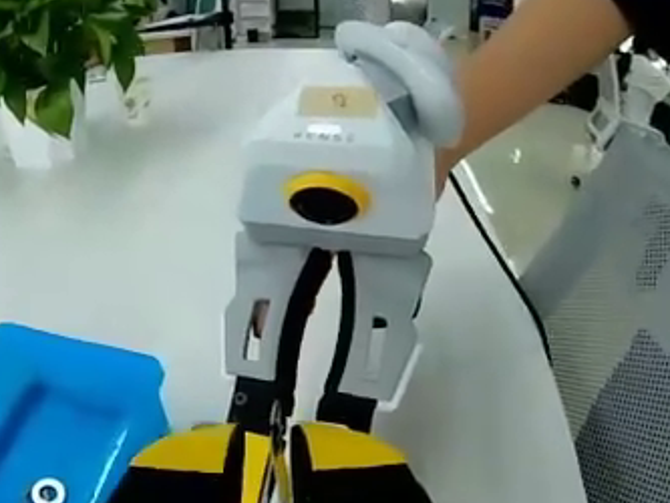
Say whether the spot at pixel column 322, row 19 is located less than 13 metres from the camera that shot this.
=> yes
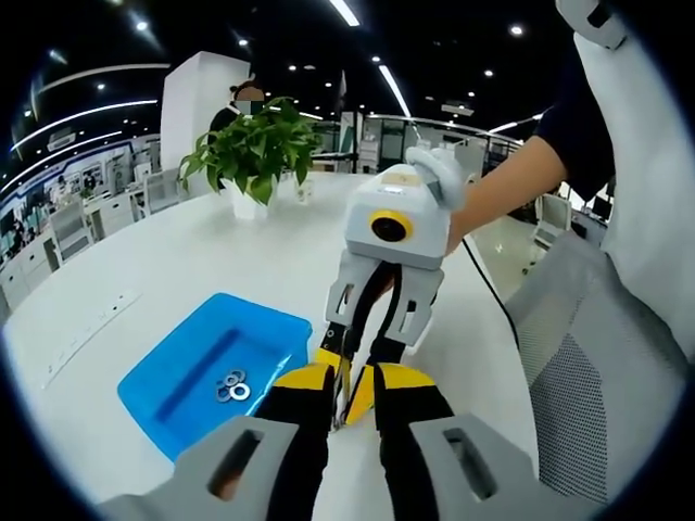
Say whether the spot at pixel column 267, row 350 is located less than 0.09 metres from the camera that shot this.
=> no
